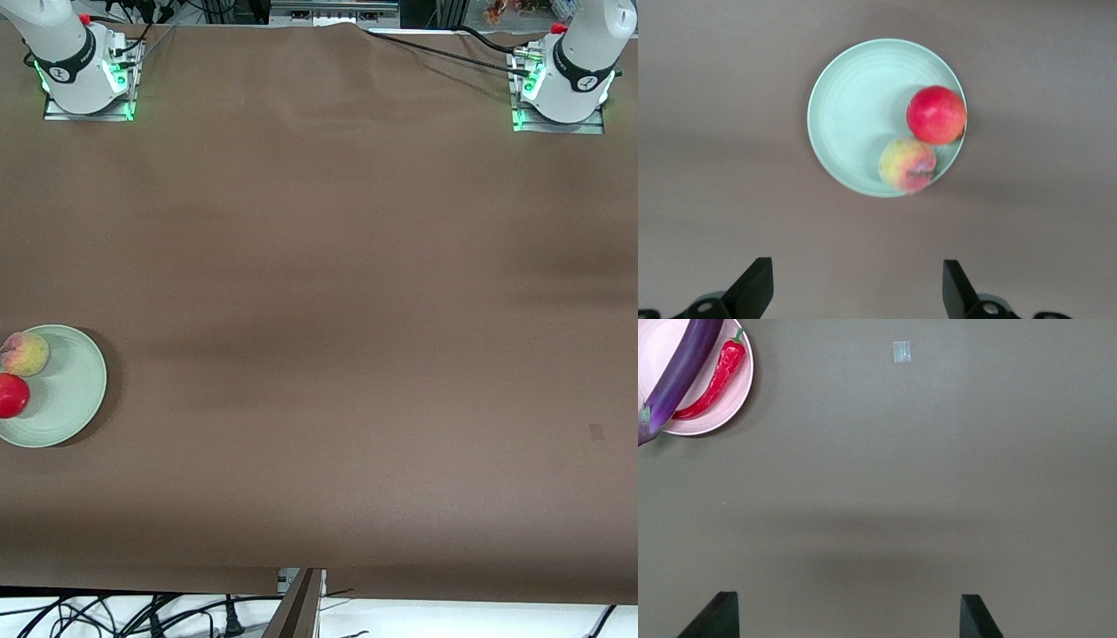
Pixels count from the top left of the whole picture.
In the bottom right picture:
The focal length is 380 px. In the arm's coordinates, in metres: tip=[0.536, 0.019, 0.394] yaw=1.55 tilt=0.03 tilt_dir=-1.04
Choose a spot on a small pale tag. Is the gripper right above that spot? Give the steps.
Small pale tag: pixel (901, 351)
Where the gripper would land: (876, 472)
Offset right in the image ≈ 0.039 m
Offset up in the image ≈ 0.177 m
Image right, in the arm's axes = (cos(yaw), sin(yaw)) = (cos(1.55), sin(1.55)) = (0.021, 1.000)
Image up, in the arm's axes = (-sin(yaw), cos(yaw)) = (-1.000, 0.021)
Move = offset right * image right + offset up * image up = 0.039 * (0.021, 1.000) + 0.177 * (-1.000, 0.021) = (-0.176, 0.043) m
Target = tip + move = (0.536, 0.019) + (-0.176, 0.043) = (0.360, 0.062) m
Length of the move = sqrt((-0.176)^2 + 0.043^2) = 0.181 m
Lined up (within 0.02 m)? 0.181 >= 0.02, so no
